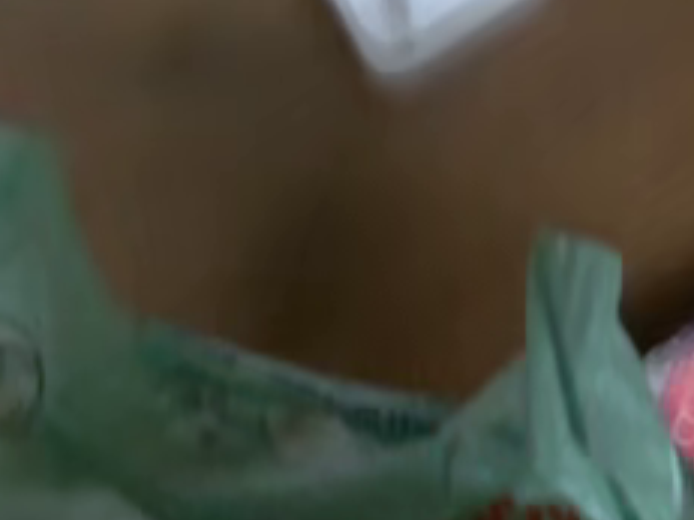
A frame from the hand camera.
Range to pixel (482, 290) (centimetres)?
Roughly 34.1 centimetres

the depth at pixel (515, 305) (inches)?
Roughly 13.2 inches

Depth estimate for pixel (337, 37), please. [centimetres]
Roughly 39.9 centimetres

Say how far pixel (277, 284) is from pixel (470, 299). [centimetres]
Roughly 7.1 centimetres

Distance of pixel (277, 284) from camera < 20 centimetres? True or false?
False

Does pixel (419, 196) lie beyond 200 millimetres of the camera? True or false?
True

